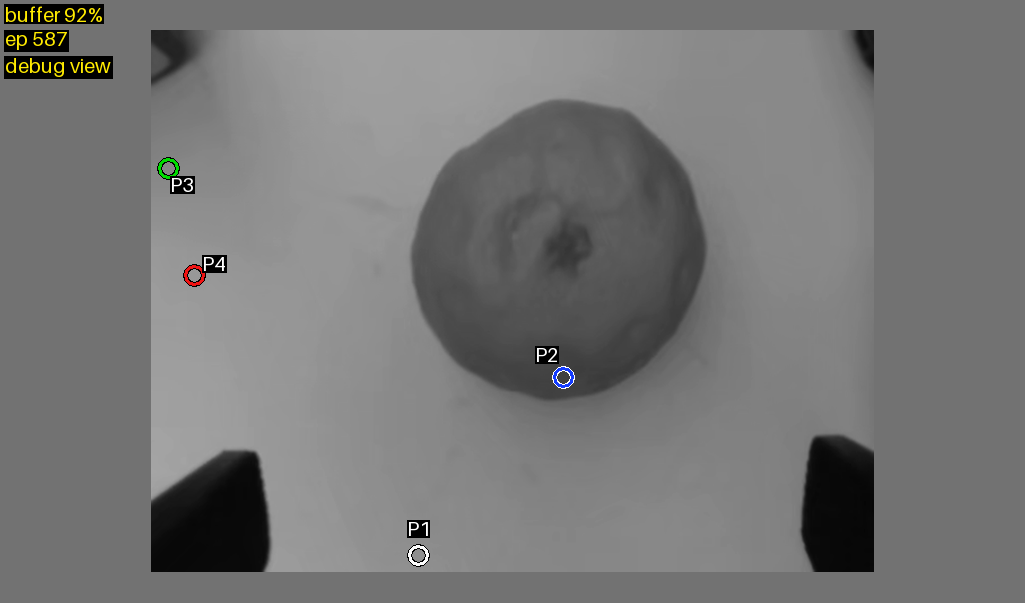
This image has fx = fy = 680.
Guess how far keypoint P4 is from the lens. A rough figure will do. In this image, the depth of keypoint P4 is roughly 20 centimetres.
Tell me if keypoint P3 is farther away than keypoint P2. Yes
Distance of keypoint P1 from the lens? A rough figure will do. Along the camera's viewing axis, keypoint P1 is 21 centimetres out.
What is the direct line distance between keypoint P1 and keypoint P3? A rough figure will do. Going straight from keypoint P1 to keypoint P3 covers 14 centimetres.
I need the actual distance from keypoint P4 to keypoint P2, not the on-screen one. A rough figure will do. As the crow flies, keypoint P4 to keypoint P2 is 11 centimetres.
